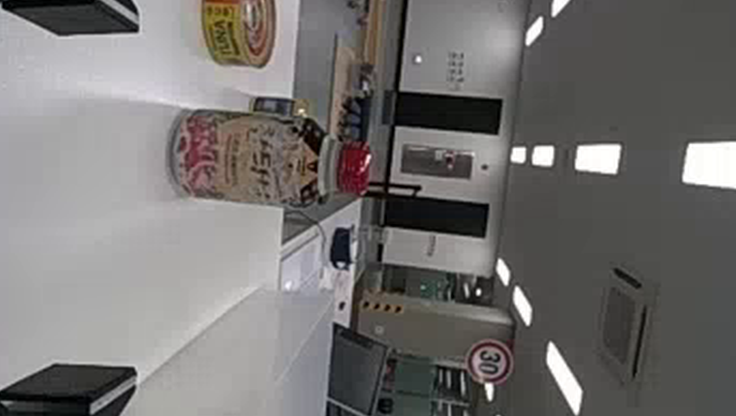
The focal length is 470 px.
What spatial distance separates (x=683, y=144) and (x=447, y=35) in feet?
24.08

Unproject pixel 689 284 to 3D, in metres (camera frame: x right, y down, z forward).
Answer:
(2.058, 0.488, 2.990)

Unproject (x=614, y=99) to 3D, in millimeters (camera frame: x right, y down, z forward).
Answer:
(2460, -1086, 4633)

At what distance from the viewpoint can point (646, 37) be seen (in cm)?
406.4

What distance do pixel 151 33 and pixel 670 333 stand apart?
146.18 inches

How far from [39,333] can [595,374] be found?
15.954 feet

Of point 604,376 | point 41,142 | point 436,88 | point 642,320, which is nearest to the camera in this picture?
point 41,142

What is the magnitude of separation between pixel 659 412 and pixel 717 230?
1321mm

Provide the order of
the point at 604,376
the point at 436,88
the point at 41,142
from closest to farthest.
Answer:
the point at 41,142 < the point at 604,376 < the point at 436,88

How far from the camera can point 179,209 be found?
1.165ft

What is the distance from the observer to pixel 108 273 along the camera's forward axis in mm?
285

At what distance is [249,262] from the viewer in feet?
1.69

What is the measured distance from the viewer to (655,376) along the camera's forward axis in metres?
3.27

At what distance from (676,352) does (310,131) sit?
3543 millimetres

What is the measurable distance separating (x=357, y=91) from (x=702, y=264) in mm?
3619

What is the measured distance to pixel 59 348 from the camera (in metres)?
0.25

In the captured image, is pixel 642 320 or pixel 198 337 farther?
pixel 642 320

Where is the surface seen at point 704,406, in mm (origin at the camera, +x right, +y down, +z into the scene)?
(1943, 1149, 2709)

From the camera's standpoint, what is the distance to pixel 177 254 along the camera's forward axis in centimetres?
36.1

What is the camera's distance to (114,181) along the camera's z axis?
280 mm

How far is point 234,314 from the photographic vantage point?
17.92 inches

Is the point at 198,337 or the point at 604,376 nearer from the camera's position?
the point at 198,337

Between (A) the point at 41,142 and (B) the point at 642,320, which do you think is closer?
(A) the point at 41,142
